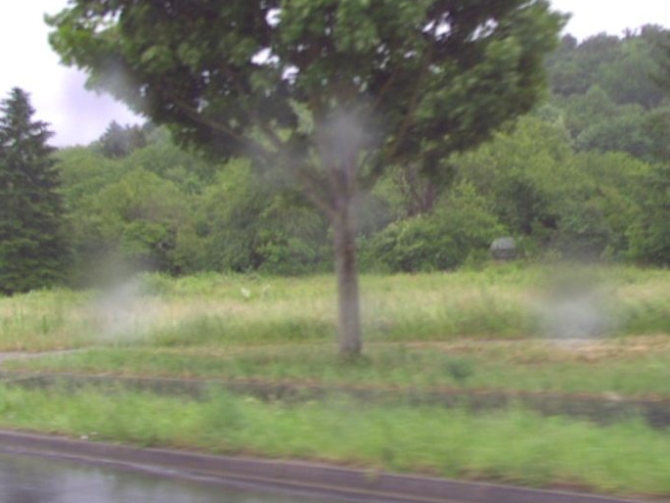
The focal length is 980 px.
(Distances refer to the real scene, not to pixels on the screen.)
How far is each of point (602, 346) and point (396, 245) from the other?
153 feet

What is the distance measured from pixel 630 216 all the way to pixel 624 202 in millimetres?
2587

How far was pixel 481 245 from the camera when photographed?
235ft

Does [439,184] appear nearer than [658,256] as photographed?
Yes

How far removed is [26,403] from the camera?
13124 millimetres

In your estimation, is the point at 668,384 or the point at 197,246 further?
the point at 197,246

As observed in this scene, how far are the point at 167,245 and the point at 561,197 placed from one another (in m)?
29.9

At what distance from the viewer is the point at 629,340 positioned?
2022 centimetres

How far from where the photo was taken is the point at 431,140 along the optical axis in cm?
1808

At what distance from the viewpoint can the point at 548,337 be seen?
21.9m

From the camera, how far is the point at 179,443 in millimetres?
9282

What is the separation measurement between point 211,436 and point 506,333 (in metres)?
14.2

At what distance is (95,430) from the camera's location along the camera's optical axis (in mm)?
10120

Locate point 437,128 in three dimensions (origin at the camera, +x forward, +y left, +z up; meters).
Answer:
(18.15, -1.91, 2.19)

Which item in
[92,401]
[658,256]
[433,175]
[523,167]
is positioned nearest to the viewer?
[92,401]

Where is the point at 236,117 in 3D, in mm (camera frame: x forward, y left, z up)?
(16868, 1686, 2209)

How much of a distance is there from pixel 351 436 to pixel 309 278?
63.1 metres

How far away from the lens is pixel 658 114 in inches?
2372

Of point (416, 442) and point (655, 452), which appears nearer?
point (655, 452)

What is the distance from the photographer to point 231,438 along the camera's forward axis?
8924 mm

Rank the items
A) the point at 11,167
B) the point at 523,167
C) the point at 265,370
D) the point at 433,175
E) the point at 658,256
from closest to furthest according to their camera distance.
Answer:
the point at 265,370 < the point at 433,175 < the point at 658,256 < the point at 523,167 < the point at 11,167

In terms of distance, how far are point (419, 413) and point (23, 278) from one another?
75.8 meters

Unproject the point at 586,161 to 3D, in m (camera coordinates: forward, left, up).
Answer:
(74.53, -19.26, 6.58)
